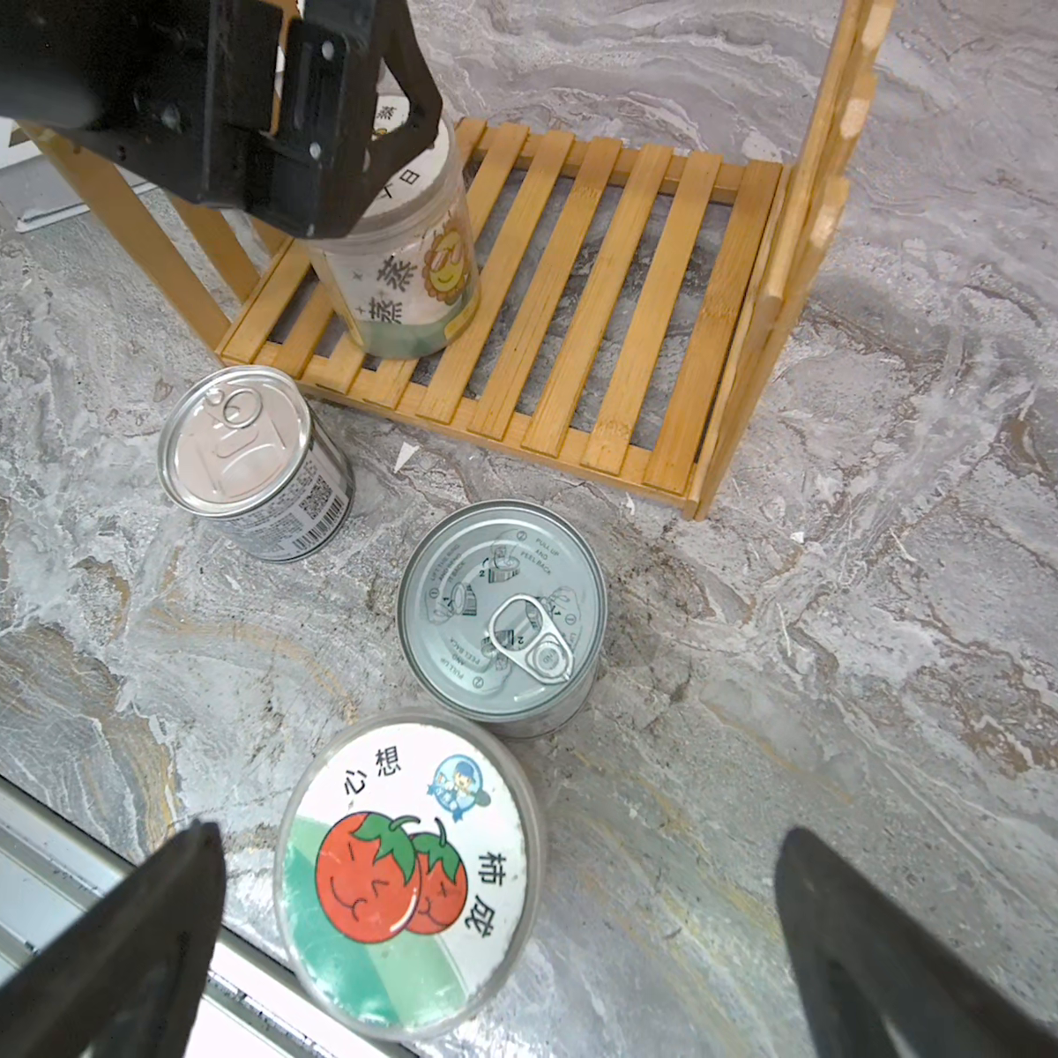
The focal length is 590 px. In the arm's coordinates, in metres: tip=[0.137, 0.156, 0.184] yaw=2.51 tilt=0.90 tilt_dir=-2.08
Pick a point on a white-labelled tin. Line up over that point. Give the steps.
White-labelled tin: pixel (252, 460)
Spot straight below the gripper: (546, 835)
Offset right in the picture: about -0.135 m
Offset up in the picture: about 0.144 m
Picture right, in the arm's axes = (cos(yaw), sin(yaw)) = (cos(2.51), sin(2.51)) = (-0.807, 0.590)
Picture up, in the arm's axes = (-sin(yaw), cos(yaw)) = (-0.590, -0.807)
Move = offset right * picture right + offset up * picture up = -0.135 * (-0.807, 0.590) + 0.144 * (-0.590, -0.807) = (0.024, -0.196) m
Goal = tip + move = (0.137, 0.156) + (0.024, -0.196) = (0.161, -0.040) m
Distance to move = sqrt(0.024^2 + (-0.196)^2) = 0.197 m
Already lined up (within 0.02 m)? 0.197 >= 0.02, so no
